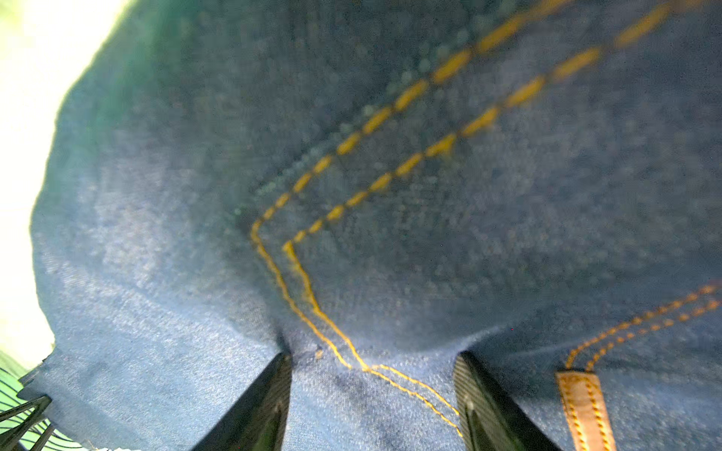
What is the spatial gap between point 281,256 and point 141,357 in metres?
0.106

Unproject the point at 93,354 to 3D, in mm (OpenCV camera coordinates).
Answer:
(-140, 63, 129)

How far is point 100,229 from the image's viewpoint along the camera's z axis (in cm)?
7.2

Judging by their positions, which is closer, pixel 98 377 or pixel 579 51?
pixel 579 51

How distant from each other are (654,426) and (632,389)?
0.015 metres

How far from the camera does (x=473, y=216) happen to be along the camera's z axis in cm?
6.2

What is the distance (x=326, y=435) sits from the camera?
12.1cm

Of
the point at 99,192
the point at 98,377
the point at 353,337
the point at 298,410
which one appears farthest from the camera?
the point at 98,377

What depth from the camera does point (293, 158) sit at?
63 mm

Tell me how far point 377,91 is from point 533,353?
82 mm

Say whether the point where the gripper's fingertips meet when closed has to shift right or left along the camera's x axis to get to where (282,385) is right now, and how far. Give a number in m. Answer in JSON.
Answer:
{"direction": "left", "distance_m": 0.029}

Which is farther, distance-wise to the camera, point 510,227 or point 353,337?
point 353,337

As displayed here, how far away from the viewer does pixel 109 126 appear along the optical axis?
61 millimetres

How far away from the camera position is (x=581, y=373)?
0.074 meters

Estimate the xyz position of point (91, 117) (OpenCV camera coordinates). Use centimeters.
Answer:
(-6.7, -2.4, 6.1)

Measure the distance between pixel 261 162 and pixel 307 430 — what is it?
12.3 centimetres

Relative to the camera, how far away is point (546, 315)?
2.75 inches

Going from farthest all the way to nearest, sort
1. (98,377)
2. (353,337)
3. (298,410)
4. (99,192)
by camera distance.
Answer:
(98,377), (298,410), (353,337), (99,192)

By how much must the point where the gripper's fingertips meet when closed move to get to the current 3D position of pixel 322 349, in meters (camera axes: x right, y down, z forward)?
(-0.017, -0.005, 0.001)

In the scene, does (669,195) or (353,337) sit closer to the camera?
(669,195)

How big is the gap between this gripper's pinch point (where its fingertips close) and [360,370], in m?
0.006

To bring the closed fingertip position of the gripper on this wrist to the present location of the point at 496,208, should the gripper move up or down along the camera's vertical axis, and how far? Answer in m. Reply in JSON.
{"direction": "up", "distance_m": 0.053}

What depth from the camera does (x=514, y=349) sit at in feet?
0.253

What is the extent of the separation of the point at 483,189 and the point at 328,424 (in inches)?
4.74

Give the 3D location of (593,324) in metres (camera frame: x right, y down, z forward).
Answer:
(0.059, 0.026, 0.067)

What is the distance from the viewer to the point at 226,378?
115 millimetres
